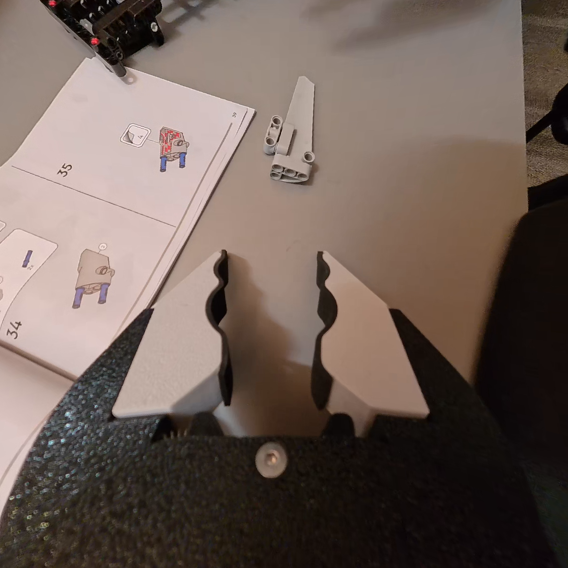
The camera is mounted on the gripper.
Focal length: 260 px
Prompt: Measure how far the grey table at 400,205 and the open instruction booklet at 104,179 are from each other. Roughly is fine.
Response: Around 19 centimeters

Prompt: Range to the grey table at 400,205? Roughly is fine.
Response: Around 17 centimeters

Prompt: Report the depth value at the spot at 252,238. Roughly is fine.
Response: Around 16 centimeters

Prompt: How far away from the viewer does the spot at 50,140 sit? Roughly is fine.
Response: Around 16 centimeters

